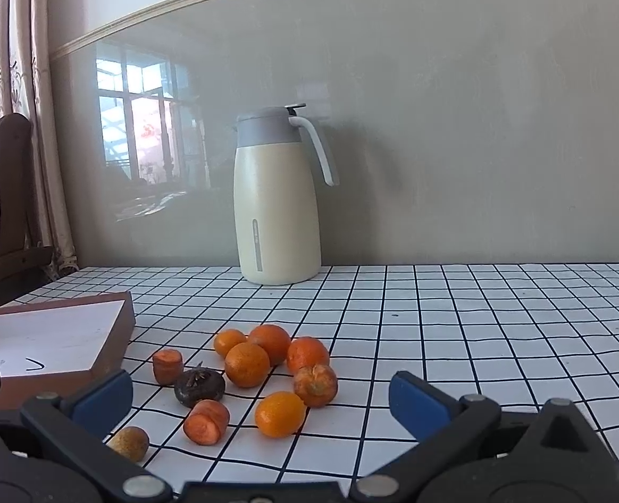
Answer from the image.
Of the fruits at (261, 376) and point (225, 19), which has the smaller depth?

fruits at (261, 376)

Tell me the distance from the viewpoint to point (205, 141). In inches, please. Just the number.

28.7

How far into the scene is point (359, 452), counting from the camera in inches? Just the number.

9.6

Please tell me the depth of point (353, 31) as seen from the camera. In inches, please. Just the number.

24.6

Depth ordering question: point (490, 342) in front of point (492, 189) relative to the camera? Return a boolean.

true

